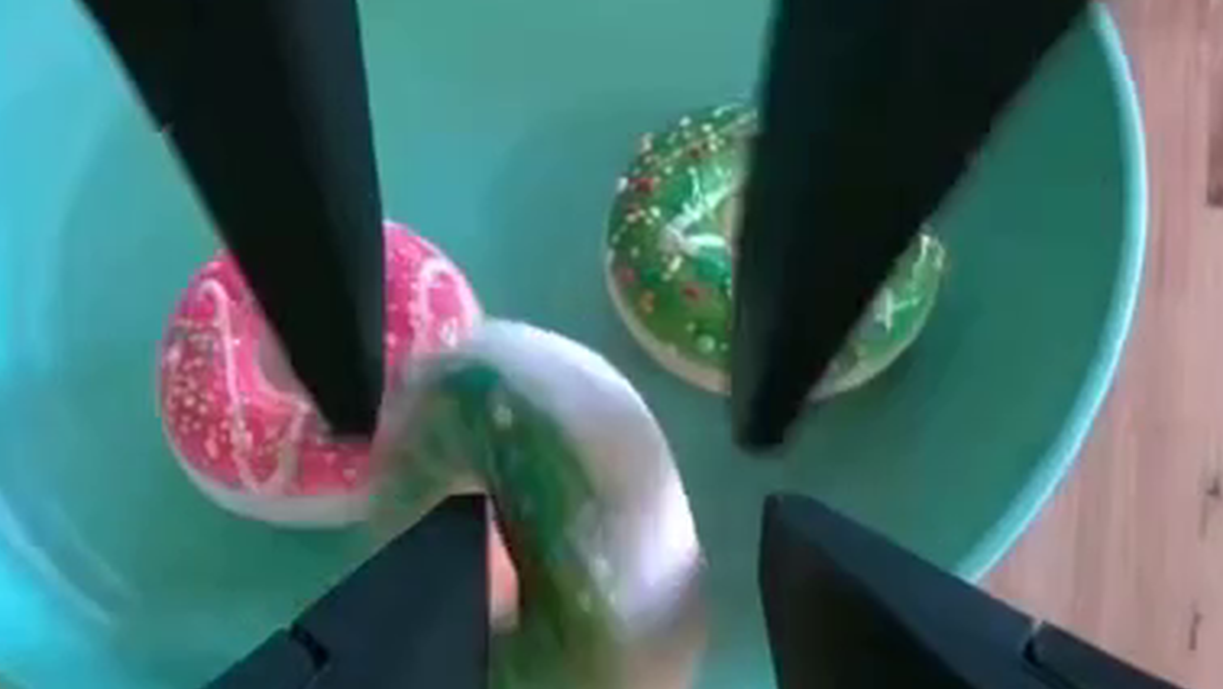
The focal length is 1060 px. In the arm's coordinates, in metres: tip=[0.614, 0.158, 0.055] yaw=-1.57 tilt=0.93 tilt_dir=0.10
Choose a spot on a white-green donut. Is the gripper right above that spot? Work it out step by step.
White-green donut: pixel (541, 541)
Where the gripper would land: (643, 537)
Offset right in the image ≈ -0.010 m
Offset up in the image ≈ -0.002 m
Image right, in the arm's axes = (cos(yaw), sin(yaw)) = (cos(-1.57), sin(-1.57)) = (0.001, -1.000)
Image up, in the arm's axes = (-sin(yaw), cos(yaw)) = (1.000, 0.001)
Move = offset right × image right + offset up × image up = -0.010 × (0.001, -1.000) + (-0.002) × (1.000, 0.001) = (-0.002, 0.010) m
Target = tip + move = (0.614, 0.158) + (-0.002, 0.010) = (0.612, 0.168) m
Distance to move = √((-0.002)² + 0.010²) = 0.010 m
Lined up (within 0.02 m)? 0.010 < 0.02, so yes
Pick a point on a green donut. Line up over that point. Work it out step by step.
Green donut: pixel (690, 234)
Where the gripper would land: (643, 537)
Offset right in the image ≈ 0.008 m
Offset up in the image ≈ 0.052 m
Image right, in the arm's axes = (cos(yaw), sin(yaw)) = (cos(-1.57), sin(-1.57)) = (0.001, -1.000)
Image up, in the arm's axes = (-sin(yaw), cos(yaw)) = (1.000, 0.001)
Move = offset right × image right + offset up × image up = 0.008 × (0.001, -1.000) + 0.052 × (1.000, 0.001) = (0.052, -0.008) m
Target = tip + move = (0.614, 0.158) + (0.052, -0.008) = (0.666, 0.150) m
Distance to move = √(0.052² + (-0.008)²) = 0.053 m
Lined up already (within 0.02 m)? 0.053 ≥ 0.02, so no
